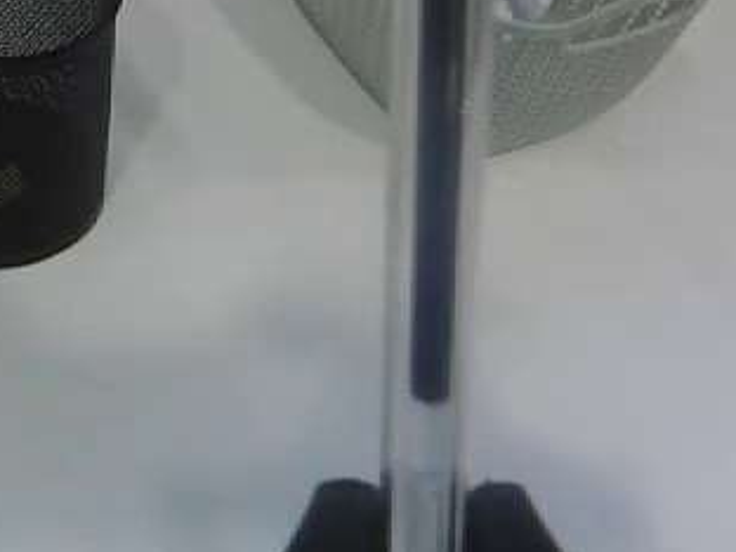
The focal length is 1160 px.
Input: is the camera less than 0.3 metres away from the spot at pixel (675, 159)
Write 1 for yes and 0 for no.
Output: 0
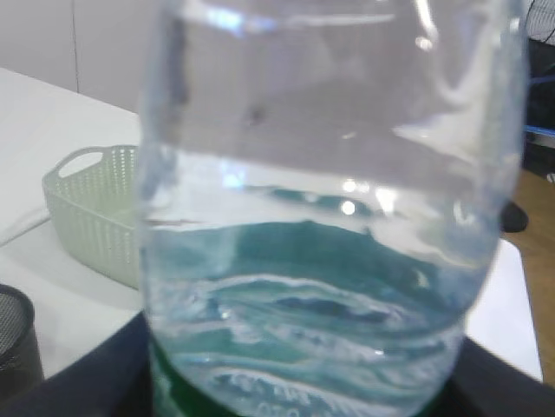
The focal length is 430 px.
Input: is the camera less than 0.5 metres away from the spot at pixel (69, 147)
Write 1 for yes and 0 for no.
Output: 0
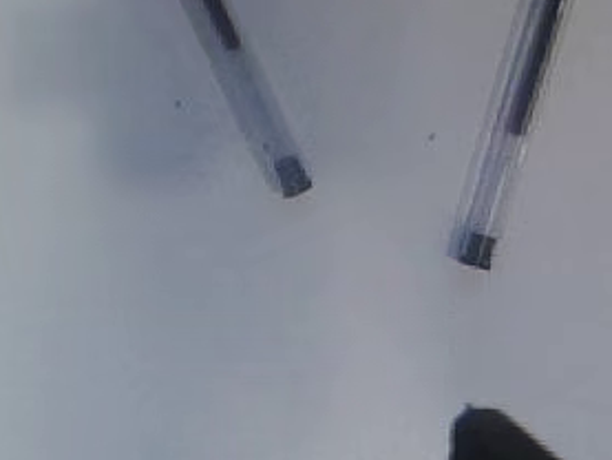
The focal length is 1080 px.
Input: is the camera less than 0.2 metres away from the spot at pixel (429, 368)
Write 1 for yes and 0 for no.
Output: 0
